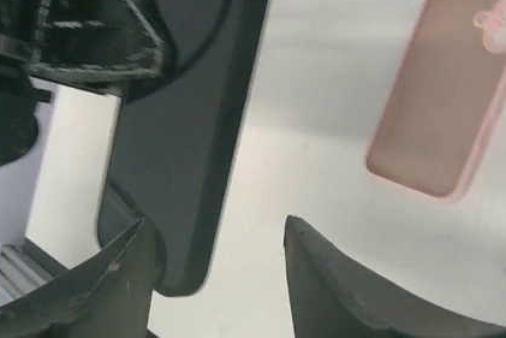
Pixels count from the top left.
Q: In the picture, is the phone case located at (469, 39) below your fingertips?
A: no
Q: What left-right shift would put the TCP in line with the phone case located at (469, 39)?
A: 0.169 m right
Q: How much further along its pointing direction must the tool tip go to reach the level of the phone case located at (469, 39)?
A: about 0.191 m
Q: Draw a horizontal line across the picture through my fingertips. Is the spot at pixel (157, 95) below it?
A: no
